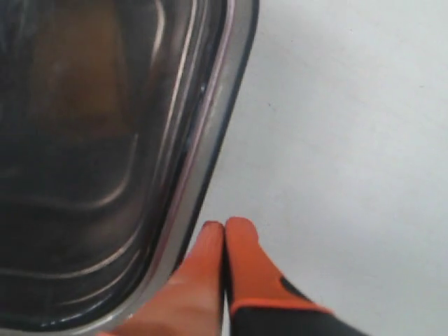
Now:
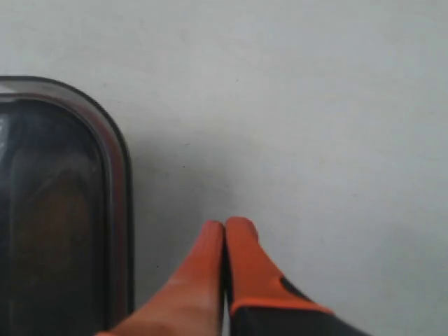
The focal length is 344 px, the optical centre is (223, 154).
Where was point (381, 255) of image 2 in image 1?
[419, 169]
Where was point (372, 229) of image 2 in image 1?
[421, 142]
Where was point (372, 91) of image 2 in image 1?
out of view
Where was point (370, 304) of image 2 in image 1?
[394, 213]
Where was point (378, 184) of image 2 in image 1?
[442, 97]
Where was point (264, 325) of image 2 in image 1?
on the gripper
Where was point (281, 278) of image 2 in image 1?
on the gripper
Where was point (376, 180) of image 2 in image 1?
[442, 93]
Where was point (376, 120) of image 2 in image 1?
out of view
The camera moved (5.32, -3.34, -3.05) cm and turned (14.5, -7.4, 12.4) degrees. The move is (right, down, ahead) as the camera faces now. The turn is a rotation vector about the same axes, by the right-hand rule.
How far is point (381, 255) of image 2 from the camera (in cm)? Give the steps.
Same point in image 1: (419, 169)
Lens distortion: small
With the camera's turn undone = (419, 169) rotated by (-14.5, 7.4, -12.4) degrees = (498, 210)
Disparity in x = 498 − 381 = 117 px
Pixels from centre = 498 − 223 = 275 px
Depth = (focal length × move right − pixels from centre × move ahead) ÷ disparity = (344 × 5.32 − 275 × (-3.05)) ÷ 117 = (1830.08 − (-838.75)) ÷ 117 = 2668.83 ÷ 117 = 22.8 cm
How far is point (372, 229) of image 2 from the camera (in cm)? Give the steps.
Same point in image 1: (421, 142)
Lens distortion: small
With the camera's turn undone = (421, 142) rotated by (-14.5, 7.4, -12.4) degrees = (489, 180)
Disparity in x = 489 − 372 = 117 px
Pixels from centre = 489 − 223 = 266 px
Depth = (focal length × move right − pixels from centre × move ahead) ÷ disparity = (344 × 5.32 − 266 × (-3.05)) ÷ 117 = (1830.08 − (-811.3)) ÷ 117 = 2641.38 ÷ 117 = 22.6 cm
